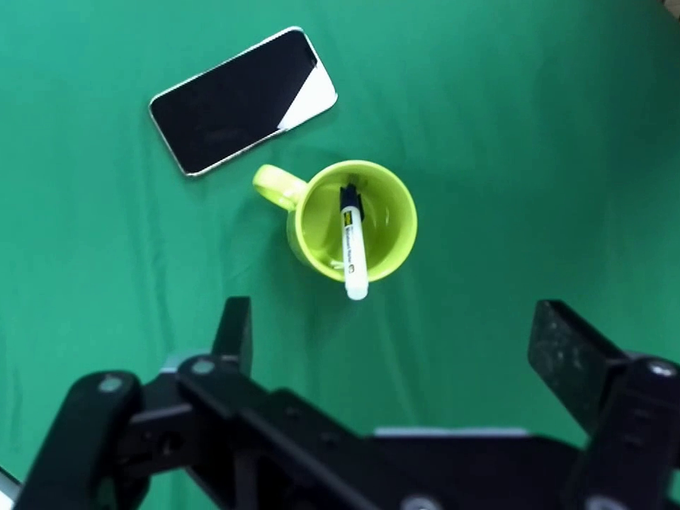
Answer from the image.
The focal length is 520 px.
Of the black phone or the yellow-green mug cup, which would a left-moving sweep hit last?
the black phone

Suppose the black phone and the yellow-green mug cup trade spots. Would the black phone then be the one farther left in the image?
no

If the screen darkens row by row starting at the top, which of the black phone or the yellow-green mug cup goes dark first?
the black phone

